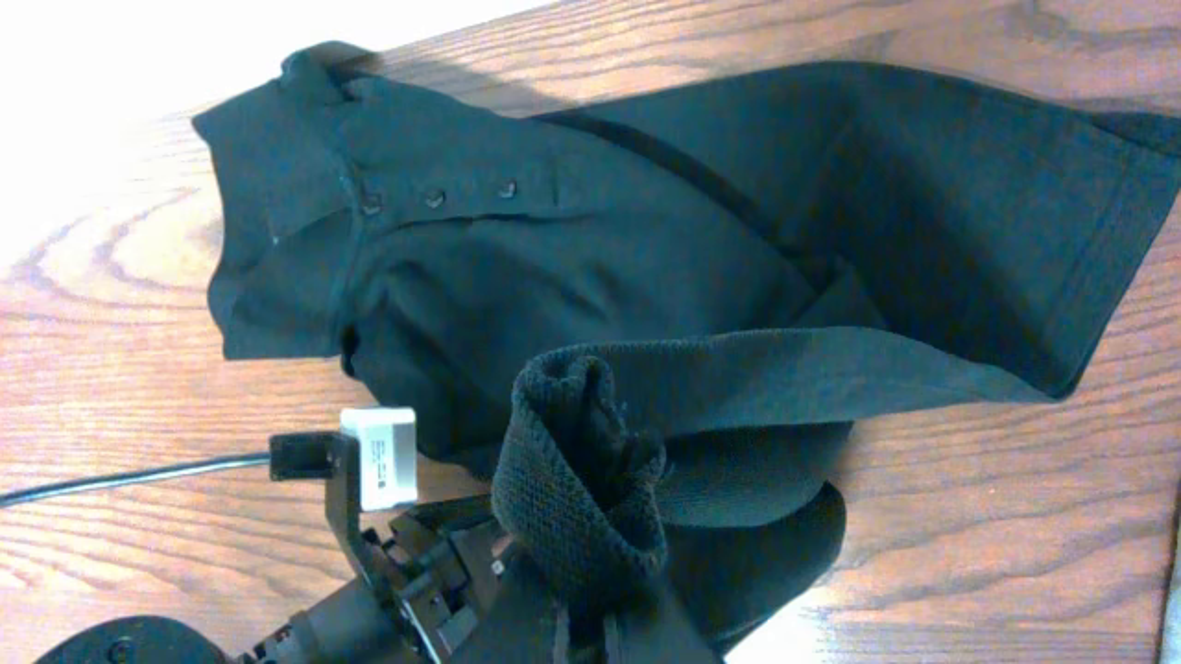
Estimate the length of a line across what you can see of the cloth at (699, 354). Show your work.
Actual size ≈ 46.0 cm
Opposite edges: (225, 346), (1085, 361)
Size in pixels = √((1085 - 225)² + (361 - 346)²) = 860 px
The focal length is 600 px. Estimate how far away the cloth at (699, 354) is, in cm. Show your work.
Depth = focal length × actual size / size in pixels = 600 × 46.0 / 860 = 32.1 cm
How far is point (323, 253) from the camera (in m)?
0.362
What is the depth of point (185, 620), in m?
0.419
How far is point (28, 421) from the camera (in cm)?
47.8
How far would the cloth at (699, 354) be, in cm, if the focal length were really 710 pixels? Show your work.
Depth = focal length × actual size / size in pixels = 710 × 46.0 / 860 = 38.0 cm
